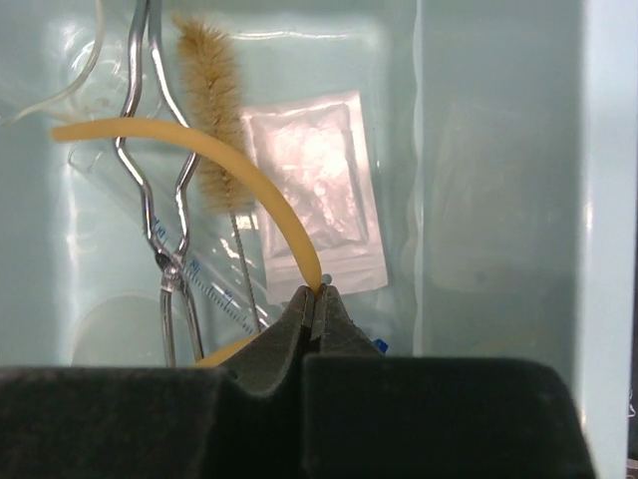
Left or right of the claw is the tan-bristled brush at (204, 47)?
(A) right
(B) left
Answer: (B) left
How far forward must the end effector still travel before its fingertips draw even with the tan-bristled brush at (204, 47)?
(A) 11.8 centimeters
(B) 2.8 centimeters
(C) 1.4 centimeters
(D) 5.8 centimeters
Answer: (A) 11.8 centimeters
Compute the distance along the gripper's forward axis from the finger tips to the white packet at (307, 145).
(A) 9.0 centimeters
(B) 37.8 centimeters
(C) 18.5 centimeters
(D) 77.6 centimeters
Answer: (A) 9.0 centimeters
